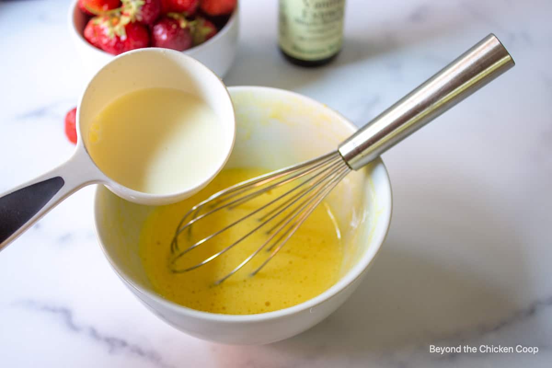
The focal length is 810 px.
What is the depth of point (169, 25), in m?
0.493
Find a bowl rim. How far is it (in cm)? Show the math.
Pixel: (294, 308)
Edge pixels: (144, 301), (391, 193)
Apparent size = √((391 - 144)² + (301 - 193)²) = 270 px
Physical size ≈ 12.2 cm
Depth = focal length × physical size / apparent size = 810 × 12.2 / 270 = 36.6 cm
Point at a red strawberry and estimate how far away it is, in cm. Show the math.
Pixel: (116, 35)
Edge pixels: (84, 30), (149, 39)
Apparent size = √((149 - 84)² + (39 - 30)²) = 66 px
Physical size ≈ 4.0 cm
Depth = focal length × physical size / apparent size = 810 × 4.0 / 66 = 49.1 cm
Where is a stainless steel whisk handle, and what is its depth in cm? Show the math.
Pixel: (428, 101)
Edge pixels: (345, 159), (504, 48)
Apparent size = √((504 - 345)² + (159 - 48)²) = 194 px
Physical size ≈ 9.3 cm
Depth = focal length × physical size / apparent size = 810 × 9.3 / 194 = 38.8 cm
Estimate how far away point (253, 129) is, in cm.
46.5
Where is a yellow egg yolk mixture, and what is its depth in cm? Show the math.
Pixel: (239, 289)
Edge pixels: (140, 251), (342, 261)
Apparent size = √((342 - 140)² + (261 - 251)²) = 202 px
Physical size ≈ 11.0 cm
Depth = focal length × physical size / apparent size = 810 × 11.0 / 202 = 44.1 cm
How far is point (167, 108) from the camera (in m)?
0.411
